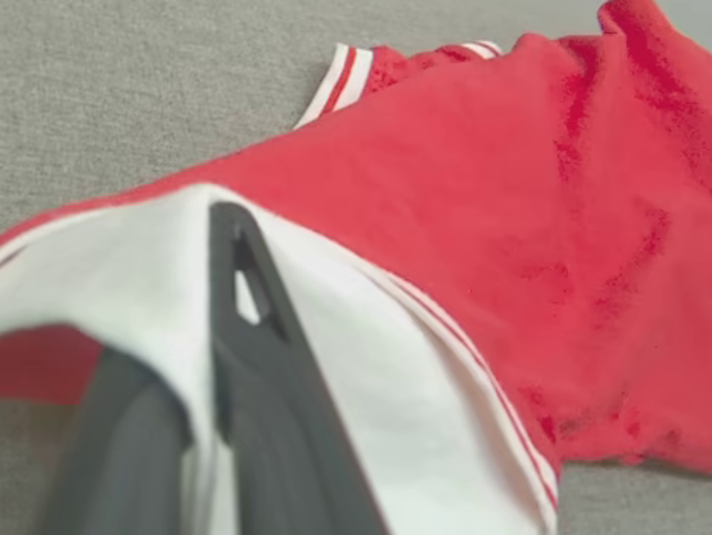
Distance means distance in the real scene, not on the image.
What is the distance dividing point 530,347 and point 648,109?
17.3 centimetres

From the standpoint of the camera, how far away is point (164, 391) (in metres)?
0.074

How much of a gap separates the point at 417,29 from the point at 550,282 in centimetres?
14.8

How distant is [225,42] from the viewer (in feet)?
0.839

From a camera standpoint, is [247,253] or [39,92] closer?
[247,253]

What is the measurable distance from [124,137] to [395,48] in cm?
14.8

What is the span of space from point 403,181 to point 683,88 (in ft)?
0.621

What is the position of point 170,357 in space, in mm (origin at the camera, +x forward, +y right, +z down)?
(77, -19, 9)

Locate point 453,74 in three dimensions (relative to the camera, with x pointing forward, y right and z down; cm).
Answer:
(27.3, 3.6, -7.0)

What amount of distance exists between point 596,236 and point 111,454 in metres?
0.233

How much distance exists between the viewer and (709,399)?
26.8 centimetres

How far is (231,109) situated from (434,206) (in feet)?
0.231

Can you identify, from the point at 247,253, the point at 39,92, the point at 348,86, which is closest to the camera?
the point at 247,253

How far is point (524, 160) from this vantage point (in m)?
0.266

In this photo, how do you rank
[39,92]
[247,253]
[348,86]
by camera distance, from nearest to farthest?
1. [247,253]
2. [39,92]
3. [348,86]

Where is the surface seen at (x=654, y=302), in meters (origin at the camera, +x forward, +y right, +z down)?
(0.265, 0.096, 0.010)

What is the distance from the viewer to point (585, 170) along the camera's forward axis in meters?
0.287

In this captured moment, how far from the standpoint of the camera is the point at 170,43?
0.785 feet

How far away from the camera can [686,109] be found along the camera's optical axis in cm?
35.3

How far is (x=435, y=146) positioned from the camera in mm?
247

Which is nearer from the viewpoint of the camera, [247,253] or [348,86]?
[247,253]

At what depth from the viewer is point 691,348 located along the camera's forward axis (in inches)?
10.77
